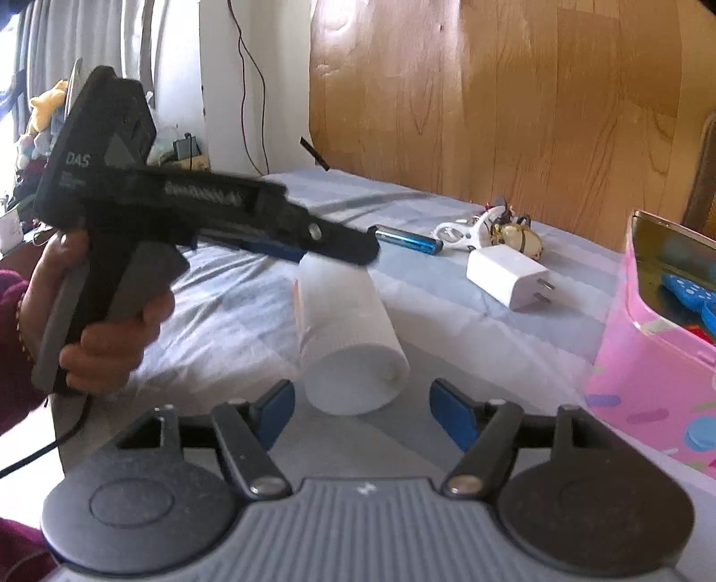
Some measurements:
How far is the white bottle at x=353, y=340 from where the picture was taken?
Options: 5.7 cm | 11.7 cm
11.7 cm
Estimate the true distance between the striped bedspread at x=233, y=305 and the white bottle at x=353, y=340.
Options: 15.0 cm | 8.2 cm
15.0 cm
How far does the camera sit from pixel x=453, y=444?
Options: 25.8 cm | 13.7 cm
13.7 cm
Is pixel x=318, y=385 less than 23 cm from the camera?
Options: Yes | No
Yes
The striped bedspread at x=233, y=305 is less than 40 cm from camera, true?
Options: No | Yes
Yes
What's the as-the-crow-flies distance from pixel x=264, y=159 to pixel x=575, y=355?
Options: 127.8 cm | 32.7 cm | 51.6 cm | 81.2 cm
81.2 cm
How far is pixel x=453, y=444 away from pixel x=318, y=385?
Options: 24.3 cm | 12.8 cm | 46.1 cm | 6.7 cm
6.7 cm
